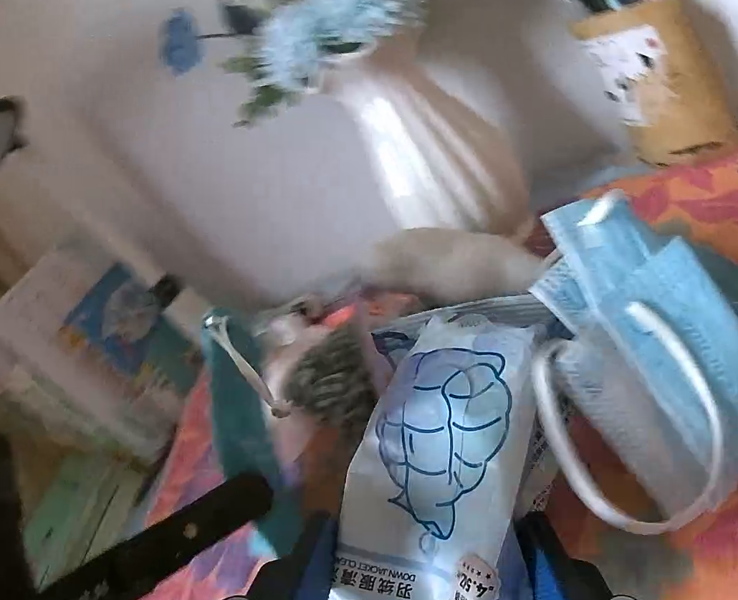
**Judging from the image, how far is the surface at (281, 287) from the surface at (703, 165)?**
Roughly 456 millimetres

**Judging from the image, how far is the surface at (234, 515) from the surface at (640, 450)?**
Roughly 140 millimetres

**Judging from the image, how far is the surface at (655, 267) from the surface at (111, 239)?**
Roughly 538 millimetres

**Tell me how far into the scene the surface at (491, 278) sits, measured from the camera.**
Roughly 186 millimetres

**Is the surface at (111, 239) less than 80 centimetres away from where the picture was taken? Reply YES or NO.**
YES

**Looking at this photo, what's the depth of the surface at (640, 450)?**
Roughly 92 millimetres

